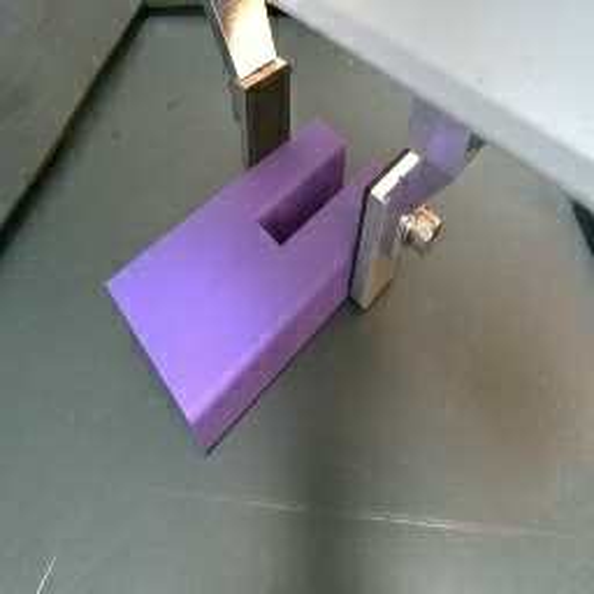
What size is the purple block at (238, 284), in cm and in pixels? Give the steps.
Real size ≈ 10.7 cm
Edge pixels: (156, 367), (342, 182)
Apparent size = √((342 − 156)² + (367 − 182)²) = 262 px
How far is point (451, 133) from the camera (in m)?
0.097
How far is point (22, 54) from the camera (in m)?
0.182
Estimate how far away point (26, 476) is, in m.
0.113
